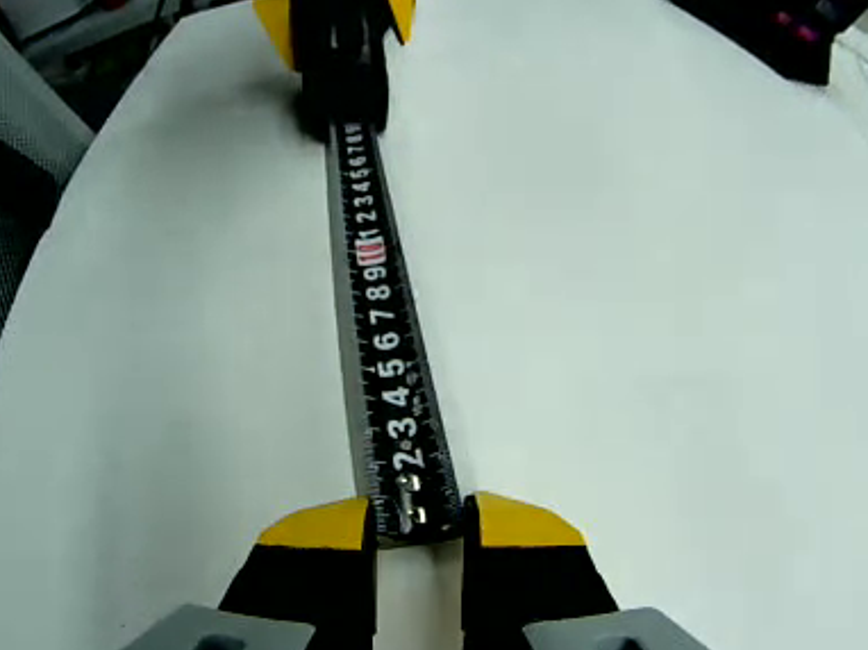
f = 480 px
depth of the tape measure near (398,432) Approximately 5 in
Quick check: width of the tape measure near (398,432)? Approximately 1 in
